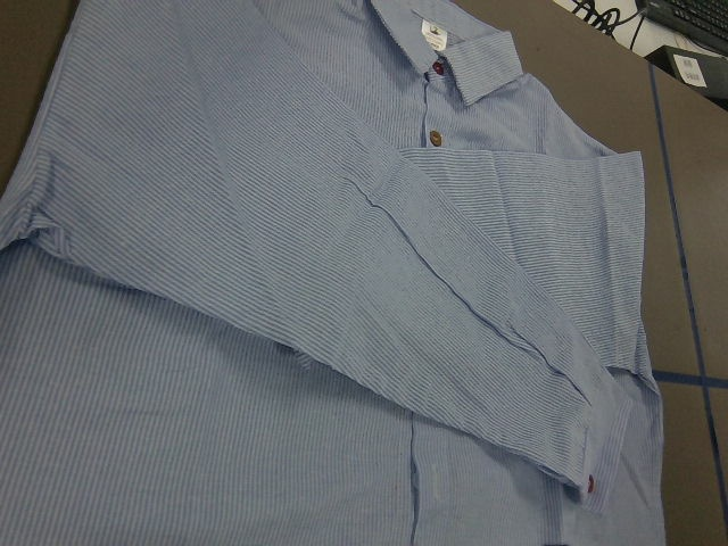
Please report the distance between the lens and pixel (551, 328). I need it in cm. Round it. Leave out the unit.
42
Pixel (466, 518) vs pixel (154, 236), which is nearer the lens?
pixel (154, 236)
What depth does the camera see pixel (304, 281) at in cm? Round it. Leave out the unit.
31
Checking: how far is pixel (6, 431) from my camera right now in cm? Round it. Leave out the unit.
23
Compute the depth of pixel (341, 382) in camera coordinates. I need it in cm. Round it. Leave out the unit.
32
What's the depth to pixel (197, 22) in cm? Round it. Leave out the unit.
33
